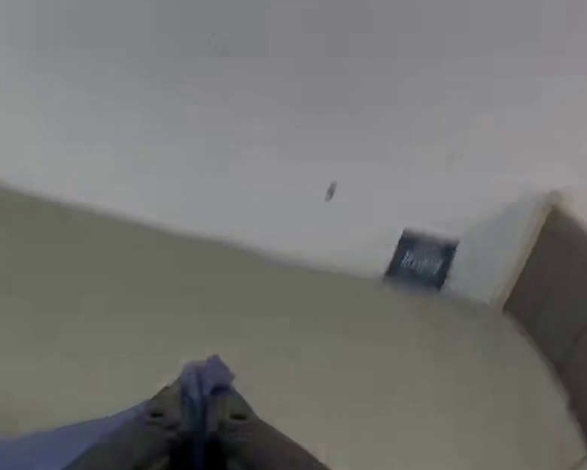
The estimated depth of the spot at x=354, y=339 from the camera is seventy centimetres.
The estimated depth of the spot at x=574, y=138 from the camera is one hundred centimetres.
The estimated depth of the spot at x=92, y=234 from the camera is seventy-seven centimetres.
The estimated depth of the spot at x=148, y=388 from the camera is fifty-two centimetres.
